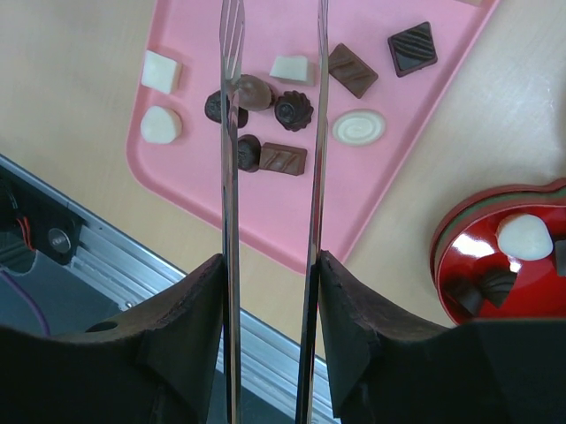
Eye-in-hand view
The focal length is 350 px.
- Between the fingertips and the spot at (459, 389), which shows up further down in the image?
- The spot at (459, 389)
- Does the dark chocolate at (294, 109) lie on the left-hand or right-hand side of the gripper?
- Right
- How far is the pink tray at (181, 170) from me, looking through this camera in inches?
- About 12.4 inches
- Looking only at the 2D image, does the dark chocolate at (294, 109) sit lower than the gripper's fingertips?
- No
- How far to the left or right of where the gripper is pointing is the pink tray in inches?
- 3.4 inches left
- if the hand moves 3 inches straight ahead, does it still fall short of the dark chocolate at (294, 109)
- Yes
